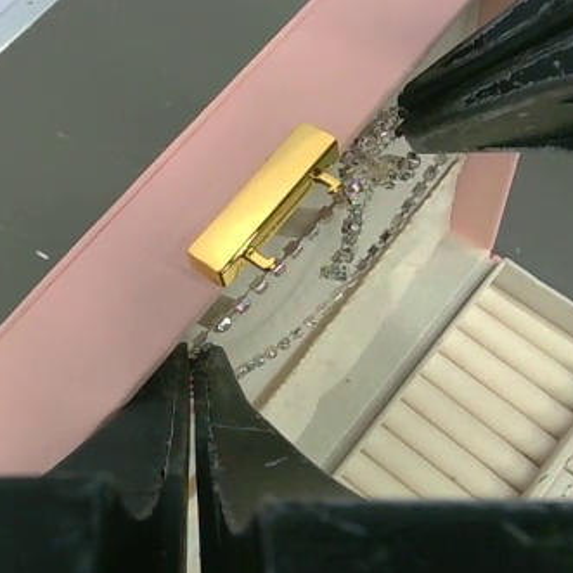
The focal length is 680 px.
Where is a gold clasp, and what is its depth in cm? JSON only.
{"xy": [274, 193], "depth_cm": 11.4}
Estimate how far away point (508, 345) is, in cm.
28.2
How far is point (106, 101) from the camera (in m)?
0.414
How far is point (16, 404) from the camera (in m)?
0.109
